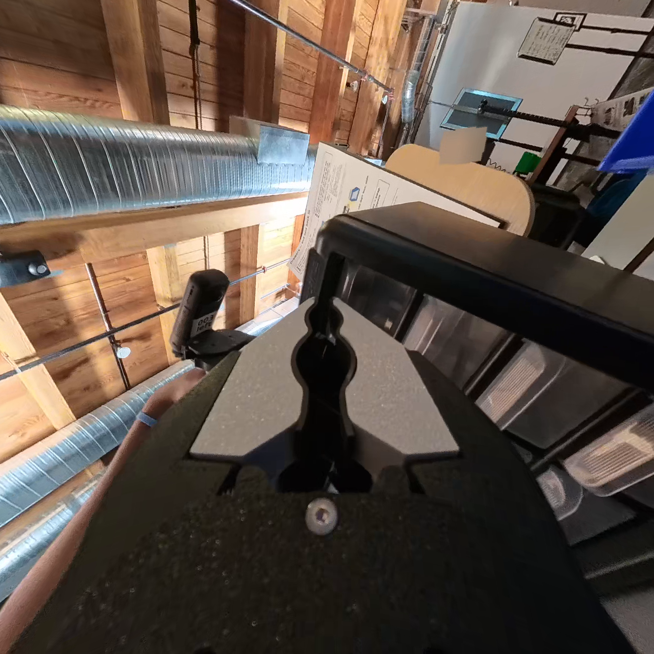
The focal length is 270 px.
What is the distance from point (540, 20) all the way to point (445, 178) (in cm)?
348.0

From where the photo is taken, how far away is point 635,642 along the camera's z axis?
12.6cm

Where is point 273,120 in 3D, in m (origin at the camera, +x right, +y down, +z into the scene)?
(-0.549, -2.109, 2.806)

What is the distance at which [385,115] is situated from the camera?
4.606 m

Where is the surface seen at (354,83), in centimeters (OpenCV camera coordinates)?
(39.7, -353.2, 397.6)

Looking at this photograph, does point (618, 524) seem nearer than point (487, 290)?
No

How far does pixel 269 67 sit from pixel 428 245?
11.404 ft

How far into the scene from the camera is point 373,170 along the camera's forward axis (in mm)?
431

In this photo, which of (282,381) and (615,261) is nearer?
(282,381)

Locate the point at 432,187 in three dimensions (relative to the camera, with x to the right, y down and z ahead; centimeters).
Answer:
(13.3, -17.7, 34.7)

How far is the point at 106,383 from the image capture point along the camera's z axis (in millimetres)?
3049

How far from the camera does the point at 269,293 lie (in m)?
4.825

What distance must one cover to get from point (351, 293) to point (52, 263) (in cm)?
234.3

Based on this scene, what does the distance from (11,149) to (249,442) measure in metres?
1.890

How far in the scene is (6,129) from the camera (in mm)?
1150

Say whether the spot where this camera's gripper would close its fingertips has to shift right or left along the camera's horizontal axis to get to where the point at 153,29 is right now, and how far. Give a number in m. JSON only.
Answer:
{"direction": "left", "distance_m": 1.091}

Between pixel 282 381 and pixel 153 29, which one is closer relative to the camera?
pixel 282 381

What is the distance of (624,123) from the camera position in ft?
4.757

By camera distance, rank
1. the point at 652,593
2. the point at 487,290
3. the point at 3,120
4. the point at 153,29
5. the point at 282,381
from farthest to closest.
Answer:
the point at 153,29
the point at 3,120
the point at 652,593
the point at 487,290
the point at 282,381

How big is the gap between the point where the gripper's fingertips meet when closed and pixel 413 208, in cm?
11.0

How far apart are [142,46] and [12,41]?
0.654 metres

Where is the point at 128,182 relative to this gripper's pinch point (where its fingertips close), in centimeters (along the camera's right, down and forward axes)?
(-114.3, -81.5, 142.7)

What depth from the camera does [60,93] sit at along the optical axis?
70.13 inches

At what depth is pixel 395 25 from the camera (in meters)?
3.855

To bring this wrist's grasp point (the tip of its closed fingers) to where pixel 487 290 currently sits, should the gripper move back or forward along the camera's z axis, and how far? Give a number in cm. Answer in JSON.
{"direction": "back", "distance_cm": 4.4}

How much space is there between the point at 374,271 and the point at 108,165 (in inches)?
77.53

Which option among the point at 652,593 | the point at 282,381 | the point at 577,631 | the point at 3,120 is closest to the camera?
the point at 577,631
